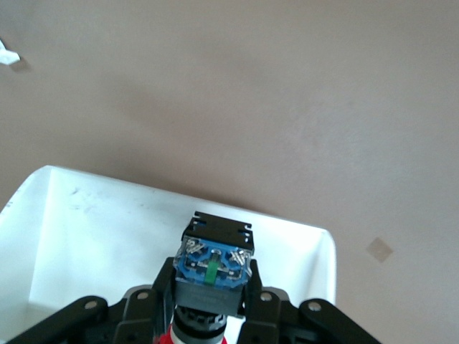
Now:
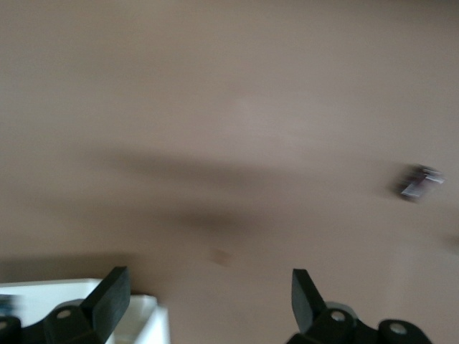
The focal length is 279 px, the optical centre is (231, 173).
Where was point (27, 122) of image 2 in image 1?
[212, 22]
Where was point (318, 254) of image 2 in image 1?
out of view
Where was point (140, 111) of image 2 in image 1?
[354, 52]
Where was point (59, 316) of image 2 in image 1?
on the gripper
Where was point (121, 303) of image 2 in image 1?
on the gripper
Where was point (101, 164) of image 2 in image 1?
[284, 99]
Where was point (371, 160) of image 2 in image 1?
out of view
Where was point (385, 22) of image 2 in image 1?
out of view
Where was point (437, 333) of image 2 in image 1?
out of view
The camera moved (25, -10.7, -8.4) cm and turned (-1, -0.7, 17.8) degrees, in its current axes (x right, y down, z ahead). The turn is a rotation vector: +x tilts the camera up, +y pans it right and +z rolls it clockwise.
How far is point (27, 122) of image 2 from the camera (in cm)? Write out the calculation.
In image 1: (212, 22)
Lens distortion: small
Corrected for the turn = (212, 22) rotated by (1, 0.7, -17.8) degrees = (169, 29)
Shift in x = 169 − 27 = 142 px
Pixels from centre = 169 − 231 = -62 px
Depth = (focal length × move right − pixels from centre × move ahead) / shift = (279 × 25 − (-62) × (-8.4)) / 142 = (6975 − 520.8) / 142 = 6454.2 / 142 = 45.5 cm
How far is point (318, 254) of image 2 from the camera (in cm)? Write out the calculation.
In image 1: out of view, so can't triangulate
Depth ≈ 44.0 cm
